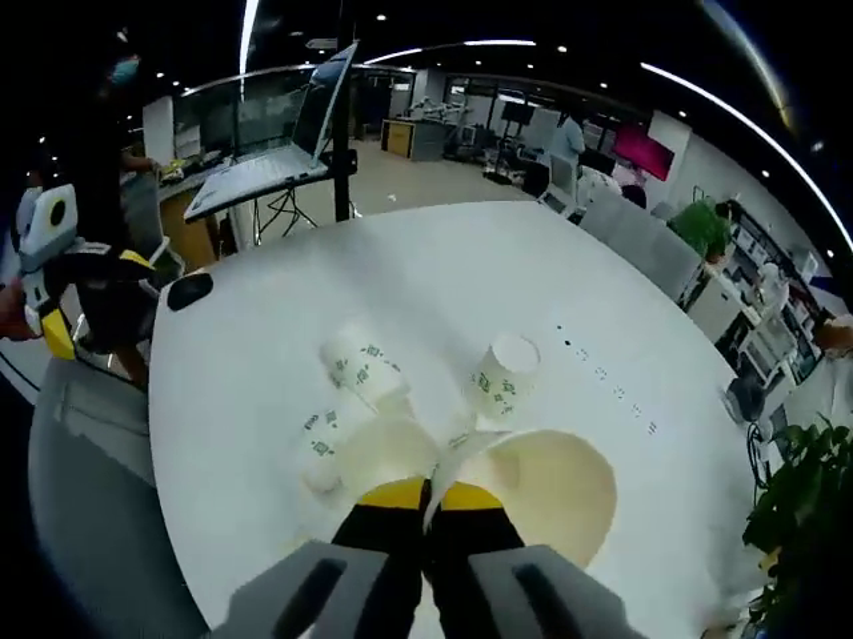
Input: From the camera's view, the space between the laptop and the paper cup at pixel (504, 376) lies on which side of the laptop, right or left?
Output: Right.
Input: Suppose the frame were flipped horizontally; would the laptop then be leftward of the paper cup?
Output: No.
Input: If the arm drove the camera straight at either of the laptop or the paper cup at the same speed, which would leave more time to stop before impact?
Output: The laptop.
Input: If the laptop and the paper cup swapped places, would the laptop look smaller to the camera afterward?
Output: No.
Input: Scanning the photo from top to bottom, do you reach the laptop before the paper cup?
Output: Yes.
